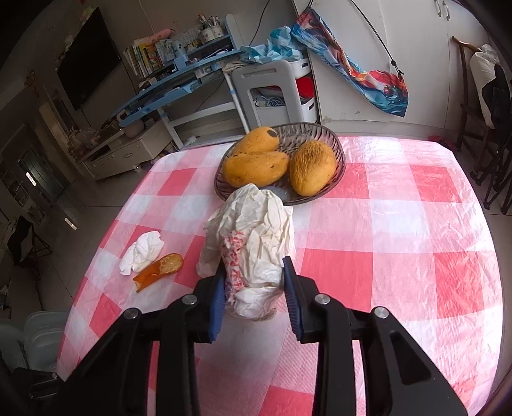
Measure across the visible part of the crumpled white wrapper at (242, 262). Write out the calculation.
Real span ≈ 7.4 cm
Endpoints: (227, 307), (267, 189)
Span in pixels = √((267 - 227)² + (307 - 189)²) = 125 px
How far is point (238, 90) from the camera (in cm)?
91.4
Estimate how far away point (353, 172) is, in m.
0.190
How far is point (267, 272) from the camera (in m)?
0.100
